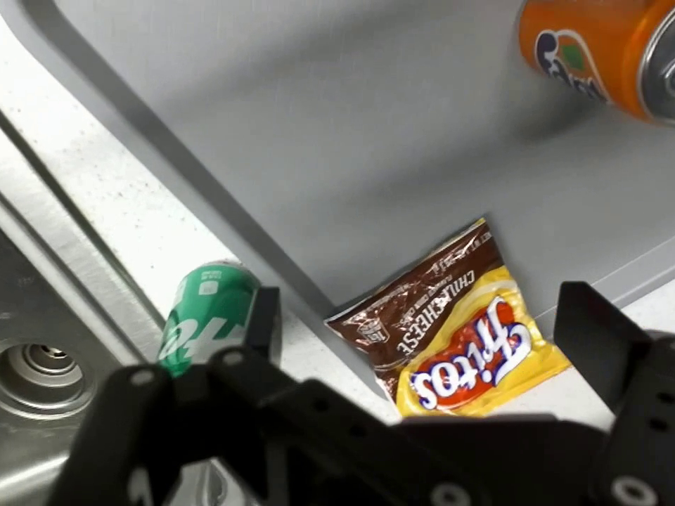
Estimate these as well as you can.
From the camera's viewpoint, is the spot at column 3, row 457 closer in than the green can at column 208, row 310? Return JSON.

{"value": false}

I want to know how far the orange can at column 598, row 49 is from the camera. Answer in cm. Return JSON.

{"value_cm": 21.3}

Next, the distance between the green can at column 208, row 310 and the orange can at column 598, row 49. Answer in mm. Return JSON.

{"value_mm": 226}

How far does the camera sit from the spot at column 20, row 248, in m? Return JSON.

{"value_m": 0.313}

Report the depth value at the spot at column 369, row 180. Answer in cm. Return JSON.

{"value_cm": 31.3}

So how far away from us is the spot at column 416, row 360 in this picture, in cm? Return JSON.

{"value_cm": 35.8}

